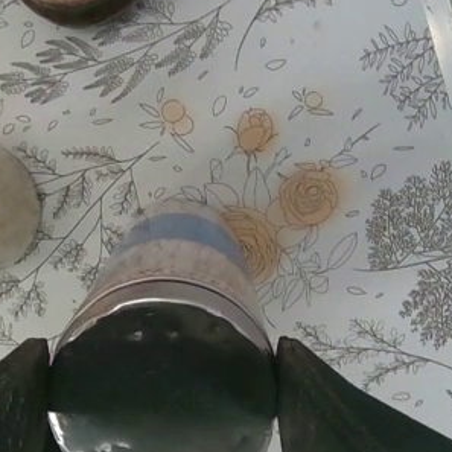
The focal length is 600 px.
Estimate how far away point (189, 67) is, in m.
0.271
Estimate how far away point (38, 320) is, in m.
0.302
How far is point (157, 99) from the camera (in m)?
0.275
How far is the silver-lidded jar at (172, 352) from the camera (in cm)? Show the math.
Actual span: about 5.1 cm
Edge pixels: (55, 352), (271, 352)
Span in the image = 271 - 55 = 216 px
Distance = focal length * actual span / span in the image = 600 * 5.1 / 216 = 14.2 cm
